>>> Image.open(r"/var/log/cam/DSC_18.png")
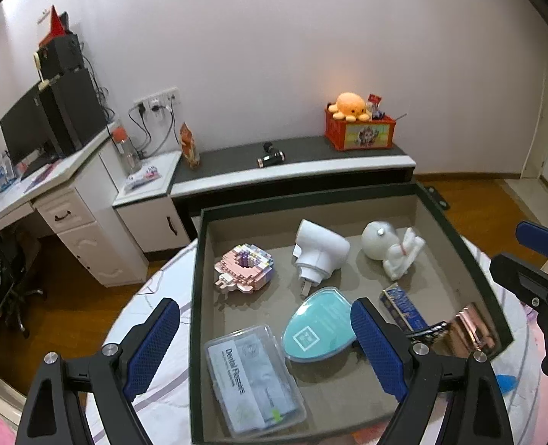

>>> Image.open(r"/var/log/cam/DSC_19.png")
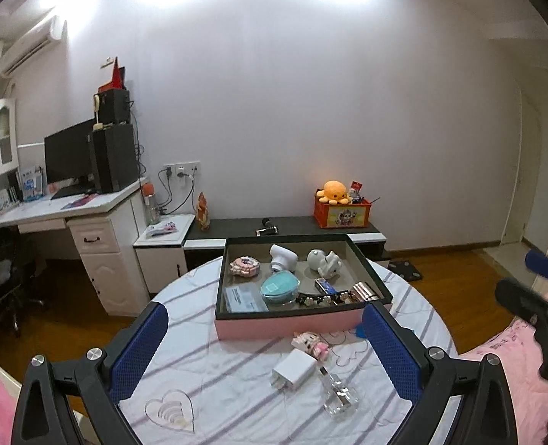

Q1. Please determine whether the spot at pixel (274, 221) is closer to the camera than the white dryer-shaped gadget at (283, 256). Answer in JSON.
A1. {"estimate": false}

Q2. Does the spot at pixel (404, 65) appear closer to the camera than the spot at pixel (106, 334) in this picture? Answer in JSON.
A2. {"estimate": false}

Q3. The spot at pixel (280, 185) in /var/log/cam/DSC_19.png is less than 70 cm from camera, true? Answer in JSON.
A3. {"estimate": false}

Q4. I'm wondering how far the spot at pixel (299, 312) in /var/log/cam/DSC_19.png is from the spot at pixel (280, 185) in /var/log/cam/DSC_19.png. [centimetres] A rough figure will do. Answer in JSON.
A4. {"estimate_cm": 125}

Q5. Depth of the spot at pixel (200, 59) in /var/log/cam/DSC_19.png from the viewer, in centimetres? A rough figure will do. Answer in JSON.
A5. {"estimate_cm": 114}

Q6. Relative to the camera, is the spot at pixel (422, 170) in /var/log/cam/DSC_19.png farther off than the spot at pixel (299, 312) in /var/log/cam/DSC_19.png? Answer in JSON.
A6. {"estimate": true}

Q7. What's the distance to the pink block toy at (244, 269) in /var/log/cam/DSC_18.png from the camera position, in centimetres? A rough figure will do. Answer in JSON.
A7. {"estimate_cm": 23}

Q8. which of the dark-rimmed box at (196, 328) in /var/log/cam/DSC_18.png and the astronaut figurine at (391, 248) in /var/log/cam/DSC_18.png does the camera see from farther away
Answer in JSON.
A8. {"estimate": "astronaut figurine"}

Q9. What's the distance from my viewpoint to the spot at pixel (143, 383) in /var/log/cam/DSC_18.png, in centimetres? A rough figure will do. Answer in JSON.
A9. {"estimate_cm": 6}

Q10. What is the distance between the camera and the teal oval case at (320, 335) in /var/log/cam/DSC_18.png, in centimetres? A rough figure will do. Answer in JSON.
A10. {"estimate_cm": 17}

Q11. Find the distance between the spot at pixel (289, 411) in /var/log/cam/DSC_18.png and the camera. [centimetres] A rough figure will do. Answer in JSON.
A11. {"estimate_cm": 13}

